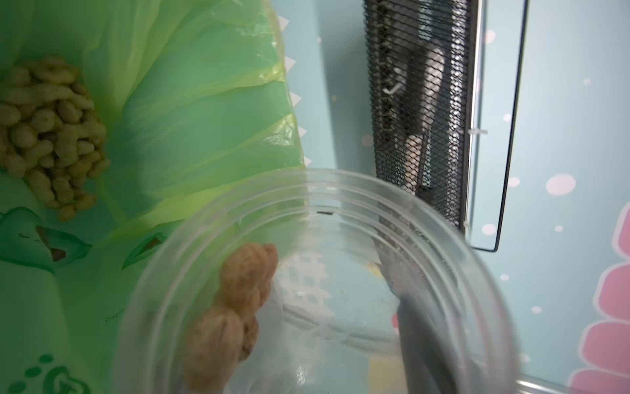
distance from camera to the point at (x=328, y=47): 15.4in
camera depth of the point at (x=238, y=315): 2.6in
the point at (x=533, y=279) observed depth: 15.6in
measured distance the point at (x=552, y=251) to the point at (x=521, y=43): 12.4in
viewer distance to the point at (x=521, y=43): 11.5in
